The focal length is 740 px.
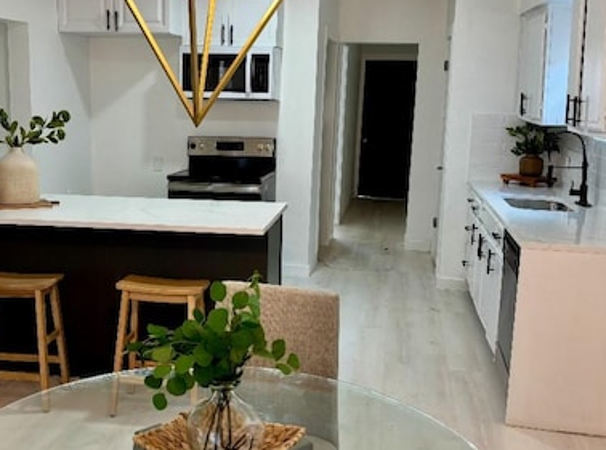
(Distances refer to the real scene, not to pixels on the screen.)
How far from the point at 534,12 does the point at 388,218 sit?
4446 mm

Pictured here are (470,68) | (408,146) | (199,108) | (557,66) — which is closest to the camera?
(199,108)

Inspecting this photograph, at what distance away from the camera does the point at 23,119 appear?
489cm

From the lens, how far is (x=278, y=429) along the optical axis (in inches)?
70.0

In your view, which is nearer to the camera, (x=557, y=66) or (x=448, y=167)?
(x=557, y=66)

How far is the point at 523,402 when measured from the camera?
351 centimetres

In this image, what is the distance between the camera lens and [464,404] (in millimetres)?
3740

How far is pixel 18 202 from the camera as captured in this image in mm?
3603

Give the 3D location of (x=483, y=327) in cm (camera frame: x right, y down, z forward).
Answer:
(111, 63, 472)

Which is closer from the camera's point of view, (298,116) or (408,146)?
(298,116)

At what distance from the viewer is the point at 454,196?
5.70 m

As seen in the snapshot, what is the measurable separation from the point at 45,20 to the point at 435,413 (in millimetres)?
3690

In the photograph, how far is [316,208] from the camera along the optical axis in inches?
245

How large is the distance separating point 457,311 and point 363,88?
570 cm

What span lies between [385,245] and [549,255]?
13.4 feet

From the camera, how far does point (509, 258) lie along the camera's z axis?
148 inches

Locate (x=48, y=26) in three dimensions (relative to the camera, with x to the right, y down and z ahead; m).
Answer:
(-1.82, -1.43, 5.12)

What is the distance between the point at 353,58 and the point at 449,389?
20.5ft

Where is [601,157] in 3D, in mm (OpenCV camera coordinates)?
(1730, -394, 4476)

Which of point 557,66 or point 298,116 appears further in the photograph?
point 298,116

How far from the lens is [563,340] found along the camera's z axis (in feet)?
11.2

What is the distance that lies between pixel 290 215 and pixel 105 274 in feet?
8.12

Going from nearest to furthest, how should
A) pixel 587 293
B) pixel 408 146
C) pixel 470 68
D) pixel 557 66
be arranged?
pixel 587 293 → pixel 557 66 → pixel 470 68 → pixel 408 146
